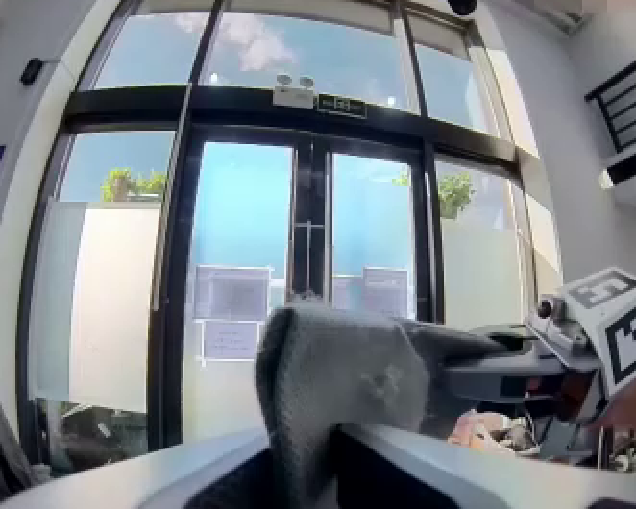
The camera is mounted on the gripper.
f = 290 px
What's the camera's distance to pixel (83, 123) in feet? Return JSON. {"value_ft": 5.4}
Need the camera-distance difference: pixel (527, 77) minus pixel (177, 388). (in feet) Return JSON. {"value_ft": 2.6}
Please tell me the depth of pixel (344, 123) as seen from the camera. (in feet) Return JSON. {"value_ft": 6.5}
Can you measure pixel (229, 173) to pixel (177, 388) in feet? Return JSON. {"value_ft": 4.4}
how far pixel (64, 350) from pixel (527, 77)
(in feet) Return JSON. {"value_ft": 13.8}
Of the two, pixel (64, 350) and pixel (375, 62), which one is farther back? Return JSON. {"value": "pixel (375, 62)"}
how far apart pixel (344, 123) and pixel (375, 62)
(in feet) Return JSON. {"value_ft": 2.7}
